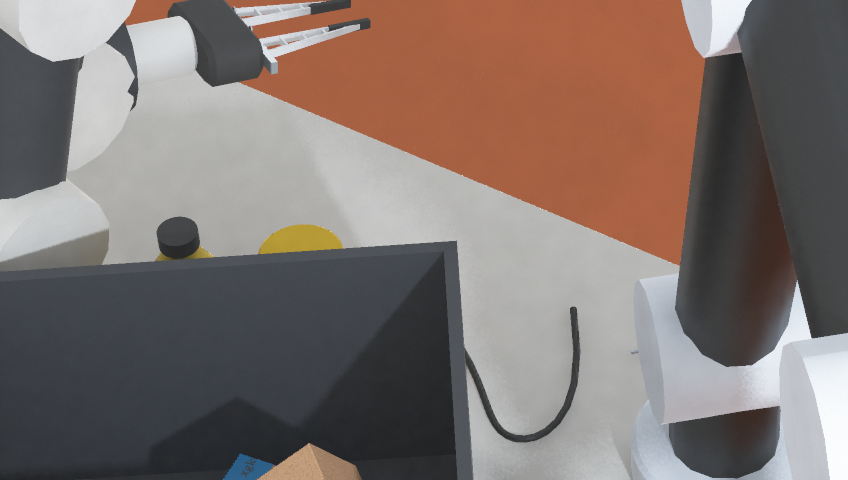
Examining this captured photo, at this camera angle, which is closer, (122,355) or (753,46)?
(753,46)

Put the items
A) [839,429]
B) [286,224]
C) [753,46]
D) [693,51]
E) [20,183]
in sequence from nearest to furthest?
[839,429] → [753,46] → [20,183] → [286,224] → [693,51]

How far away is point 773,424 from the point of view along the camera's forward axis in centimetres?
197.0

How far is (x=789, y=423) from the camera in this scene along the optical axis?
140.9cm

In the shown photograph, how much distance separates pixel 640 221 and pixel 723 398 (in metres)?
1.64

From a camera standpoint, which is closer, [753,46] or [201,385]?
[753,46]

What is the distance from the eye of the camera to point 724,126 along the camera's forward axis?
1.65 m

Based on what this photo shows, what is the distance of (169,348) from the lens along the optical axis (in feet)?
6.45

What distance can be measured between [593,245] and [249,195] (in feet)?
0.95

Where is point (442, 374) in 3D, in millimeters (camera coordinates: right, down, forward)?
(13, 98, 1995)

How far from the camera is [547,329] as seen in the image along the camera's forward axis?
2.15 meters

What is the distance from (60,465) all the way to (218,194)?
32.2 centimetres

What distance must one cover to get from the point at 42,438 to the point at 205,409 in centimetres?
12.5

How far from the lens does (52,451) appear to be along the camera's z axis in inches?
80.28

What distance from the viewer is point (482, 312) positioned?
2.16m

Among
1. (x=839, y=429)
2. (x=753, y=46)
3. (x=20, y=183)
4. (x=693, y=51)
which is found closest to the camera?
(x=839, y=429)

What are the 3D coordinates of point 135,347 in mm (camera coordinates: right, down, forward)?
(-206, 77, 1962)

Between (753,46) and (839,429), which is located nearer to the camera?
(839,429)

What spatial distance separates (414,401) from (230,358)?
0.466ft

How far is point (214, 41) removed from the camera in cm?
208.6

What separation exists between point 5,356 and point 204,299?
15.5 cm

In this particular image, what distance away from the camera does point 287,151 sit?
230.8cm

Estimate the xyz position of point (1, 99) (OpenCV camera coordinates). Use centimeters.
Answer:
(-29.3, -9.7, 190.5)
